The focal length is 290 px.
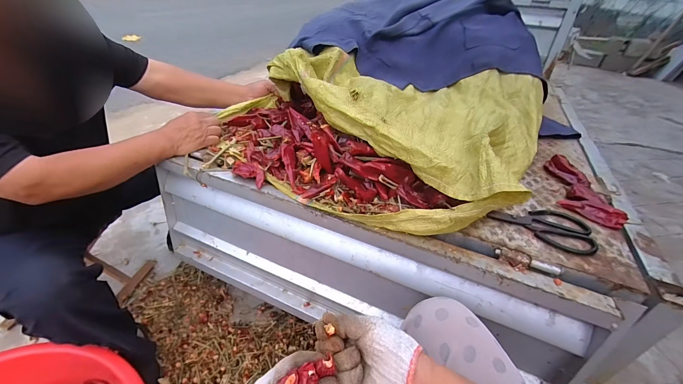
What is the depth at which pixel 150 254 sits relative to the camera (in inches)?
42.59

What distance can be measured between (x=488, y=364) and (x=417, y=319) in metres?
0.099

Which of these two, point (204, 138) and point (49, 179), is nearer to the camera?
point (49, 179)

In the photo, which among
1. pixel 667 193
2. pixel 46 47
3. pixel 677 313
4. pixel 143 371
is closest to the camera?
pixel 677 313

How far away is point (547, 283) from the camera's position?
411 mm

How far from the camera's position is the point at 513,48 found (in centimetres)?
60.3

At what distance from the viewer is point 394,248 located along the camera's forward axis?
18.90 inches

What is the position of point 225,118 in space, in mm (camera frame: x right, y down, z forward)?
(-276, -174, 696)

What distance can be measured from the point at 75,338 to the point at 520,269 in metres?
0.775

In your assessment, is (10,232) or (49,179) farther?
(10,232)

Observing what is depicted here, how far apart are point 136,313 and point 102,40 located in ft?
2.422

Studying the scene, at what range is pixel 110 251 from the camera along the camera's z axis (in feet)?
3.625

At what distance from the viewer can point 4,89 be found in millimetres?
517

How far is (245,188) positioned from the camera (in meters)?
0.551

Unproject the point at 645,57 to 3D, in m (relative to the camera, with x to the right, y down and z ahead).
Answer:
(1.604, -0.710, 1.545)

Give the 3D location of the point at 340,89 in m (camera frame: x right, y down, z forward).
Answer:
(-0.002, -0.188, 0.536)

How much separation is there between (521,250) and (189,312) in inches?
35.60

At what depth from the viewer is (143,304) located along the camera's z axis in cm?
90.0

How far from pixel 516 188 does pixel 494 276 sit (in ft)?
0.431

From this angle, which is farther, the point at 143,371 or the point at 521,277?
the point at 143,371

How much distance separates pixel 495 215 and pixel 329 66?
439mm

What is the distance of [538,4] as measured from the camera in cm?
100.7

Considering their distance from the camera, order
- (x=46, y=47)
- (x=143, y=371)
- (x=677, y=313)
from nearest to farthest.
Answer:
(x=677, y=313) → (x=46, y=47) → (x=143, y=371)
